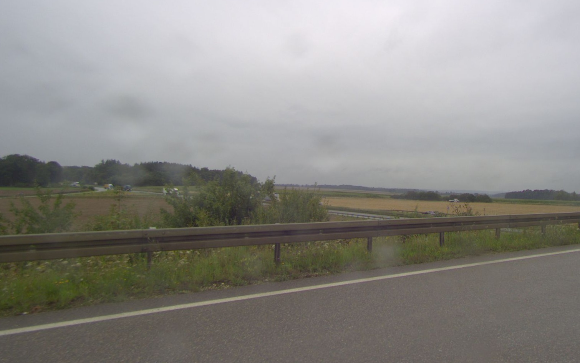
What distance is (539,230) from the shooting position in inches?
362

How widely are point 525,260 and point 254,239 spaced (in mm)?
5025

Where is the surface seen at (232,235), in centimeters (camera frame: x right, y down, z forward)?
(-85, 77, 577)

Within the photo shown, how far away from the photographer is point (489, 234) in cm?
879

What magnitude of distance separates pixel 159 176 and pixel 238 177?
7.96 ft

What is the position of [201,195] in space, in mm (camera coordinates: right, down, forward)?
(-2635, 406, 11594)

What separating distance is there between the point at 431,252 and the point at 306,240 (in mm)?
2569

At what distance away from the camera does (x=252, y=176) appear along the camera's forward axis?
1267cm

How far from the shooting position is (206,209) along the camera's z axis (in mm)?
11436

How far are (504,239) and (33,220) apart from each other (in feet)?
43.0

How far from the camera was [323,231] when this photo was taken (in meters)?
6.43

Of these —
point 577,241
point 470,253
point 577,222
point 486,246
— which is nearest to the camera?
point 470,253

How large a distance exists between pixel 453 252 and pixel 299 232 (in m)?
3.38

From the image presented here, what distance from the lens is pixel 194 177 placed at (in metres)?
11.7

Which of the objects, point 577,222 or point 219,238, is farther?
point 577,222

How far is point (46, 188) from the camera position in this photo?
481 inches

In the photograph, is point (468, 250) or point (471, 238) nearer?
point (468, 250)

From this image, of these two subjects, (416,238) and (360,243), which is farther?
(416,238)

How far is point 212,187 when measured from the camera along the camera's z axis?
11676 millimetres

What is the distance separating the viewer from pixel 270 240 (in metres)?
6.01

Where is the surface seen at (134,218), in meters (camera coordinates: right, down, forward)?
(-3.71, 0.86, 9.33)

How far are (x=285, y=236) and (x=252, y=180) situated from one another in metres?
6.54

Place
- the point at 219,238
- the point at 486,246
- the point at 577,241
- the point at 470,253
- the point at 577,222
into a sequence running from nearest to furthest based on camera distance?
the point at 219,238
the point at 470,253
the point at 486,246
the point at 577,241
the point at 577,222
